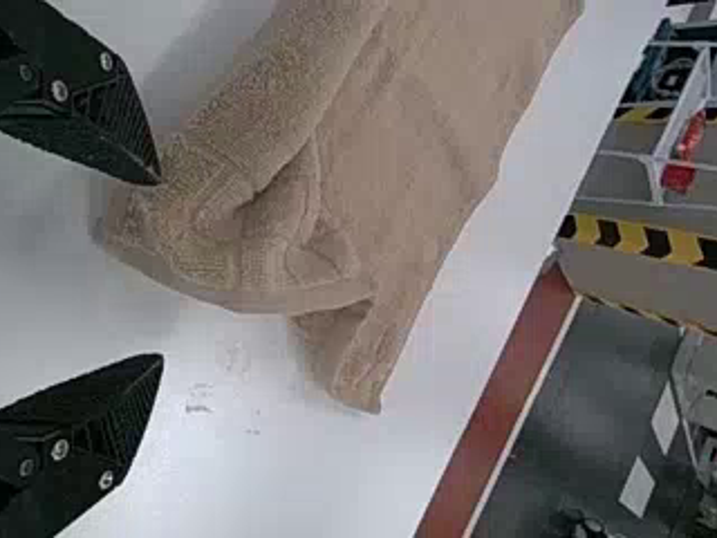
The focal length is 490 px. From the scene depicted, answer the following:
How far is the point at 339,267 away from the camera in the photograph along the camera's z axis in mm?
277

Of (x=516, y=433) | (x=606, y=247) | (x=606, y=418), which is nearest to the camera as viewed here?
(x=606, y=247)

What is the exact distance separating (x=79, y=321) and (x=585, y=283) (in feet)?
9.05

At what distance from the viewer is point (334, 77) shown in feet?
0.79

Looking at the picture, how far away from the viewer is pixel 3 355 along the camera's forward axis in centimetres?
19.4

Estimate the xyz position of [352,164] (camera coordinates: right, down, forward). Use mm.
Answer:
(-4, -65, 304)

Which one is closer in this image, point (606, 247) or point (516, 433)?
point (606, 247)

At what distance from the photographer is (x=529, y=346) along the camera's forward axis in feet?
8.68

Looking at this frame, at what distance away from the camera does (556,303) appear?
2767mm

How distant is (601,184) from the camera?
7.321ft

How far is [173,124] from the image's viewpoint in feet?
0.72

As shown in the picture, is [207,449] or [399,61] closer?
[207,449]

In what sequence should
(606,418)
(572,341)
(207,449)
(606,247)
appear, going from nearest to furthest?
(207,449) → (606,247) → (572,341) → (606,418)

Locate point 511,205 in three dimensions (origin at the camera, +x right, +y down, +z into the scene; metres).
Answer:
(0.144, -0.060, 0.463)

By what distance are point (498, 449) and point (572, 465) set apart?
5.089 ft

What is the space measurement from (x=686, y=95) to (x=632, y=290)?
3.126ft

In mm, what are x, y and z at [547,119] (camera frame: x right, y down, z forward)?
(181, -143, 471)

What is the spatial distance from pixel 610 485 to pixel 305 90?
576.6 cm

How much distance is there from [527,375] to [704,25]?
6.315 ft

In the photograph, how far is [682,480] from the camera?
8239 millimetres

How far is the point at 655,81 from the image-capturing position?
2.35 m

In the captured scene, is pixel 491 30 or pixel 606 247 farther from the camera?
pixel 606 247

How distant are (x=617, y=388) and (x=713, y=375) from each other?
7.638ft
